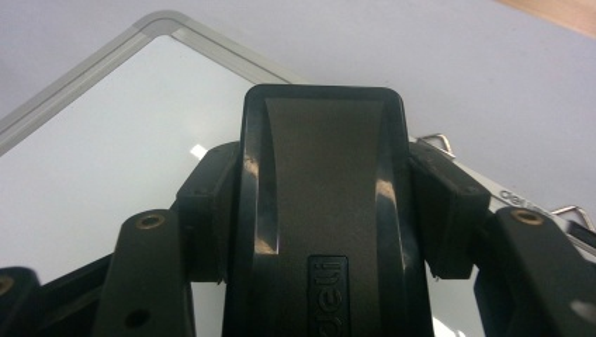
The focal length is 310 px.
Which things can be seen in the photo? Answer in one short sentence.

A dark eraser, black gripper fingers, a framed whiteboard, metal wire pieces and a pale surface are in view.

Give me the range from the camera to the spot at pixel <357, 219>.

81 mm.

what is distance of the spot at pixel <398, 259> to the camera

77 mm.

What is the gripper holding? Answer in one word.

Eraser

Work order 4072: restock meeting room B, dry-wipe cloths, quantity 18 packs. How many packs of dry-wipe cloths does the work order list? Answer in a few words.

18 packs

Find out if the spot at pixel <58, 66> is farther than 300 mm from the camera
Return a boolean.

False

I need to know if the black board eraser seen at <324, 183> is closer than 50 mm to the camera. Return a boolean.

False

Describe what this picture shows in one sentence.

A black gripper grasps a dark, rounded-corner board eraser above a whiteboard with a grey frame lying on a pale surface.

